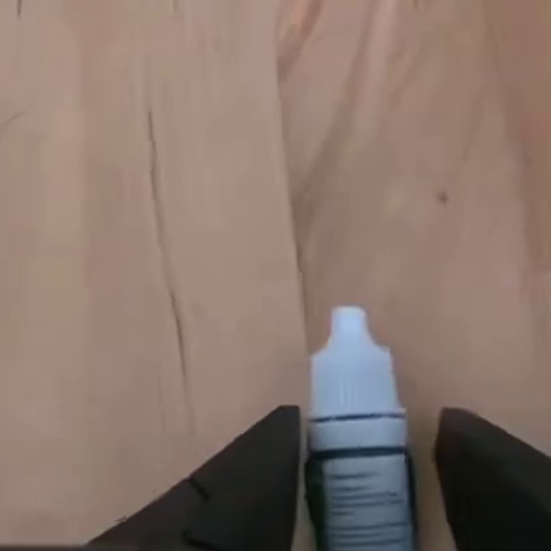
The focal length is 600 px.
**A person stands in front of the camera, facing it. Which of their hands, right or left, is farther from the small bottle @ (361, 496)?**
right

**If you read the image row by row starting at the bottom edge, which of the small bottle @ (361, 496) or the cap @ (354, 378) comes up first?**
the small bottle

**If your eyes travel down the frame, which of the cap @ (354, 378) or the small bottle @ (361, 496) is the final one they meet?**
the small bottle

